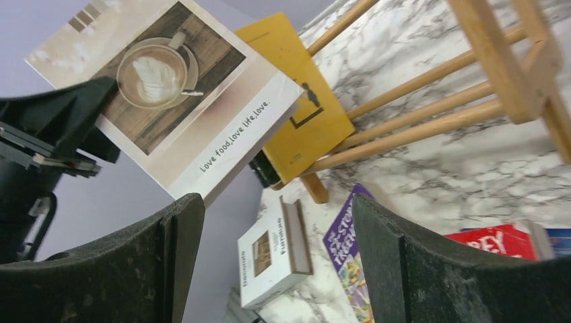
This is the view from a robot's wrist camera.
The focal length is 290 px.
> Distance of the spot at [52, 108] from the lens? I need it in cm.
The distance between the lens and the spot at [52, 108] is 25.7 cm.
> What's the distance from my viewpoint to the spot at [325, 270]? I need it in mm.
The camera sees the spot at [325, 270] at a depth of 486 mm.
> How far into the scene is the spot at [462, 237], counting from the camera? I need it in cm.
Relative to the camera, the spot at [462, 237] sits at a depth of 27.0 cm.
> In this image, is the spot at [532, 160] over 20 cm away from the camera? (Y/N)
Y
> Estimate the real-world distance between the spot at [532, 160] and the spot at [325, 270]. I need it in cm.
The segment joining the spot at [532, 160] and the spot at [325, 270] has a length of 32.7 cm.
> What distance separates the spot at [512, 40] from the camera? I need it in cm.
The estimated depth of the spot at [512, 40] from the camera is 28.1 cm.
